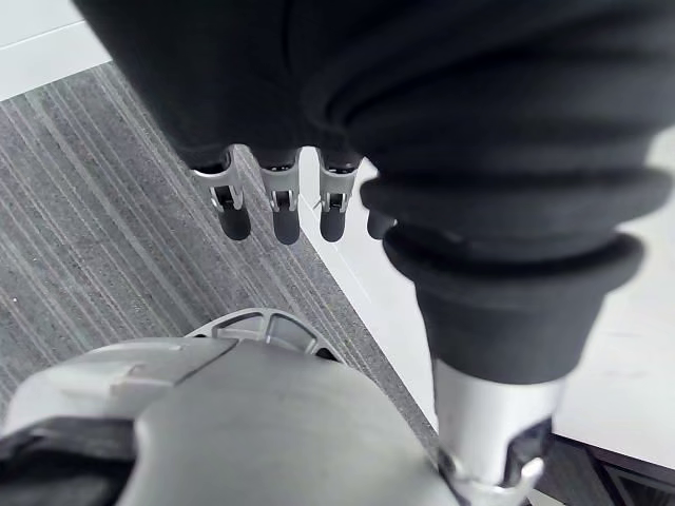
When you look at this photo, can you tell me which of the two, the surface at (398, 388) or the surface at (344, 480), is positioned farther away from the camera that took it? Answer: The surface at (398, 388)
From this vantage point, how far off is the surface at (160, 195)? Answer: 502 millimeters
Which of the surface at (458, 408) and the surface at (312, 270) is the camera farther from? Answer: The surface at (312, 270)
does the surface at (56, 228) sit closer to the lens than the surface at (409, 385) does
Write 1 for yes and 0 for no. Answer: 1
